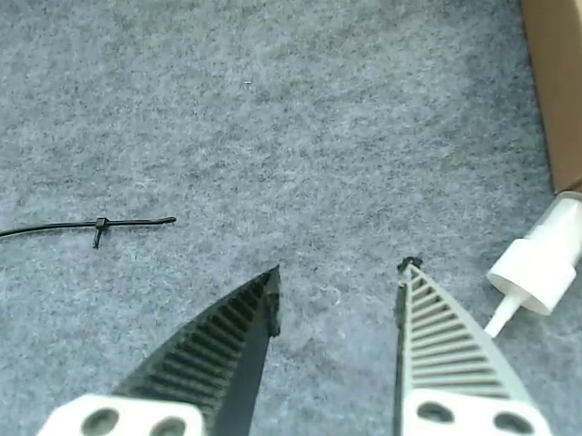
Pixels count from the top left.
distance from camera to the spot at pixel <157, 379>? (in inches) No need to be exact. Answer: Roughly 3 inches.
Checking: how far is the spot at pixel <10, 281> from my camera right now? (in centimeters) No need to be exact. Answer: Looks like 19 centimeters.
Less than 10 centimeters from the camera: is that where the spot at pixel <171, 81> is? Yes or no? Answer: no
